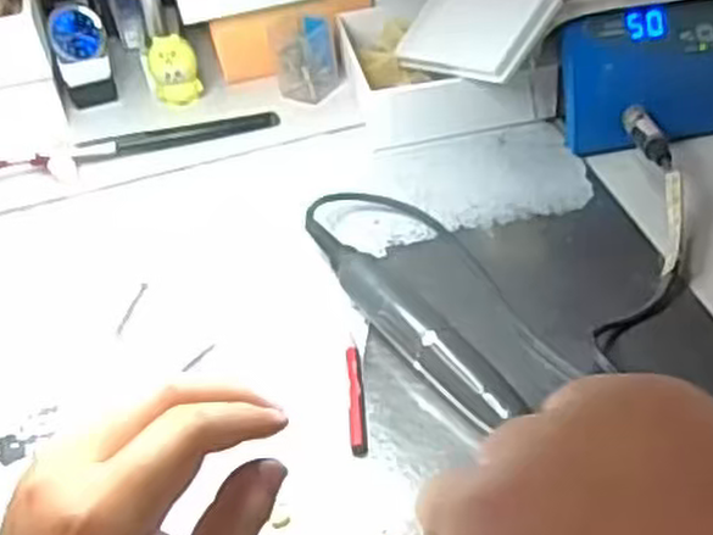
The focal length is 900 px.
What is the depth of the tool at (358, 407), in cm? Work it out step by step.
Opposite edges: (352, 343), (360, 458)
True size parallel to the image plane ≈ 5.8 cm
Size in the image = √((360 − 352)² + (458 − 343)²) = 115 px
Depth = focal length × true size / size in the image = 900 × 5.8 / 115 = 45.4 cm
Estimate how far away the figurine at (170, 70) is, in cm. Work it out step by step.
Opposite edges: (174, 32), (174, 108)
True size parallel to the image plane ≈ 5.4 cm
Size in the image = 108 − 32 = 76 px
Depth = focal length × true size / size in the image = 900 × 5.4 / 76 = 63.9 cm
